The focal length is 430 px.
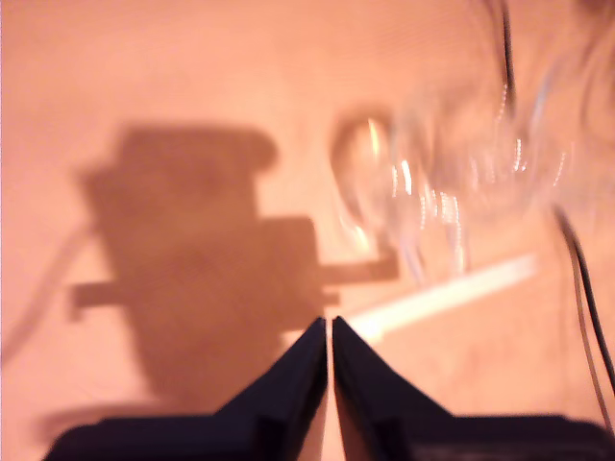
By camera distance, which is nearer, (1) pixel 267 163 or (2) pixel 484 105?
(1) pixel 267 163

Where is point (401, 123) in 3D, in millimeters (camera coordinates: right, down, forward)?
(57, -80, 298)

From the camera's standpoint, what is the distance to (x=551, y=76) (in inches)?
12.73

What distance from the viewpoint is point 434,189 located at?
11.53 inches

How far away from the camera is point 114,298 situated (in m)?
0.25

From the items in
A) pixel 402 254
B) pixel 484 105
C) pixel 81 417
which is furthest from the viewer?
pixel 484 105

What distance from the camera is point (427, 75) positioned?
0.31 meters

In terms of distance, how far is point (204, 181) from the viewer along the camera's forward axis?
269mm

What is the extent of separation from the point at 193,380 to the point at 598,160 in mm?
314

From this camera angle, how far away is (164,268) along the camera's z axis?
256 mm

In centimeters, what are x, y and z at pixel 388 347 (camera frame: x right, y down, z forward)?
(4.4, 6.7, 27.0)

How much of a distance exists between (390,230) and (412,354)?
0.261ft

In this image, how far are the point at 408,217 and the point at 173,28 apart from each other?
0.648 ft

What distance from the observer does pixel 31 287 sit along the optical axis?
24.3cm

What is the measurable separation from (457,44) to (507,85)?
0.05 metres

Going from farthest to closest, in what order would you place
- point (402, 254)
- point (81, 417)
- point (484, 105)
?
point (484, 105), point (402, 254), point (81, 417)

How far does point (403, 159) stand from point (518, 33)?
0.459 ft

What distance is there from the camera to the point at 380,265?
278mm

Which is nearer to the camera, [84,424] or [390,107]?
[84,424]

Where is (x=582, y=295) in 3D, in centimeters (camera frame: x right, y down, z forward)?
(17.9, 3.8, 29.7)

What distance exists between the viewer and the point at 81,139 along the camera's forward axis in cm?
26.2

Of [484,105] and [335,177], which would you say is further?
[484,105]

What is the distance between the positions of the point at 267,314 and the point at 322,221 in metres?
0.07
